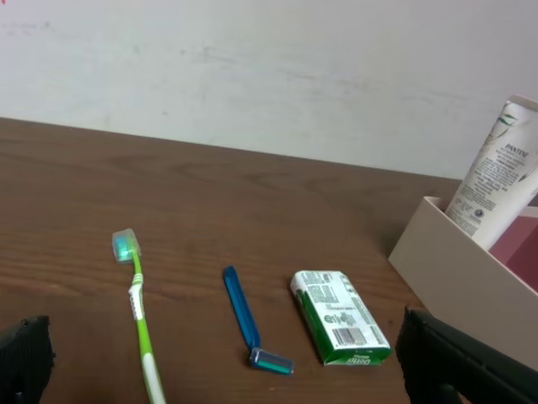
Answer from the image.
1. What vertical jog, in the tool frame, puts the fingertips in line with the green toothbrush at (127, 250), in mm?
Move 120 millimeters down.
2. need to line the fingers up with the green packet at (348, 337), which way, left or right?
right
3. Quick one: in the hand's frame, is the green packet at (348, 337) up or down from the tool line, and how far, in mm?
You'd move 150 millimeters down.
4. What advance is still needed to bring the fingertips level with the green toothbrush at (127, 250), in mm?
The green toothbrush at (127, 250) is 219 millimeters ahead.
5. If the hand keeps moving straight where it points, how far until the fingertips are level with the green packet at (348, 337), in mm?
142 millimeters in the pointing direction.
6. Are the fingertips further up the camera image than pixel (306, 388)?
Yes.
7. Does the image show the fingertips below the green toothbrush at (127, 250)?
Yes.
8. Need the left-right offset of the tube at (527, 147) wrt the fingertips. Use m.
Looks like 0.261 meters right.
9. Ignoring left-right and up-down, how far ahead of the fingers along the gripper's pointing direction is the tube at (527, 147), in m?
0.224 meters.
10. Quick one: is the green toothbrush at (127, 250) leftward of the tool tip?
Yes
